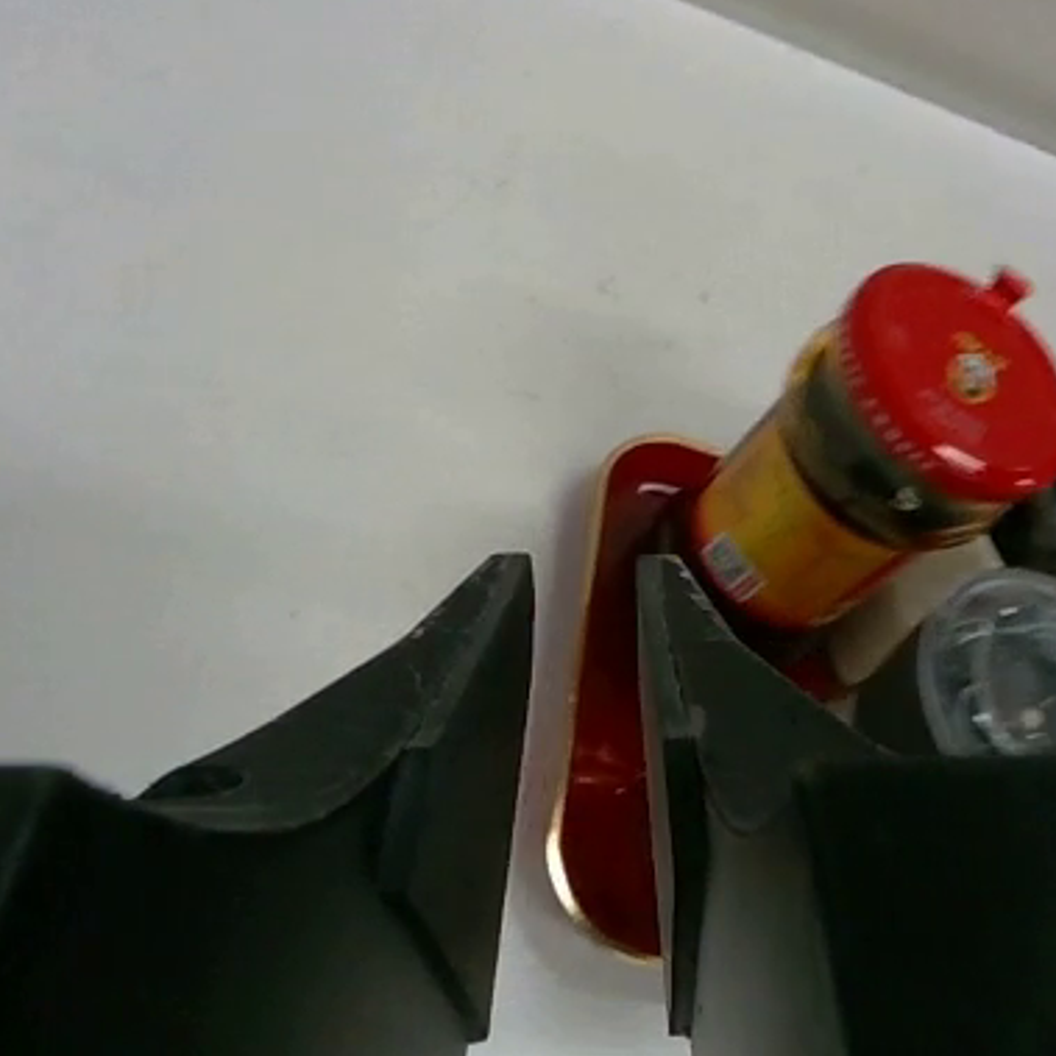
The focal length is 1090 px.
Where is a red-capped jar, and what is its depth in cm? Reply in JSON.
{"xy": [923, 416], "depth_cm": 24.4}
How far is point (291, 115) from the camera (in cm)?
40.8
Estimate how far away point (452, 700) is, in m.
0.096
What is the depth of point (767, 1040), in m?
0.061
